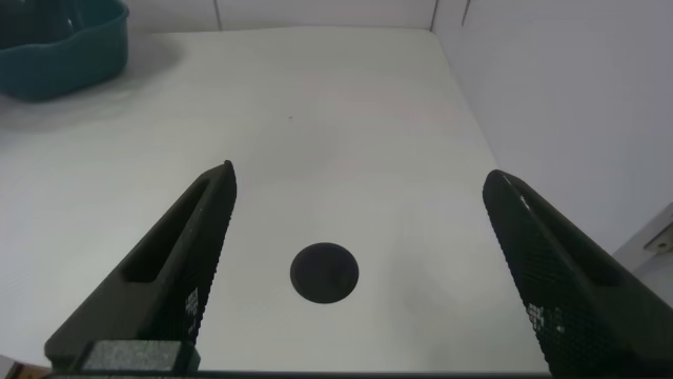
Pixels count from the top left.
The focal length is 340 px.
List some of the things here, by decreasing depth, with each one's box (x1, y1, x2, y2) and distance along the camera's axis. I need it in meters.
teal plastic bin: [0, 0, 128, 101], 0.394 m
black round disc: [290, 243, 359, 304], 0.290 m

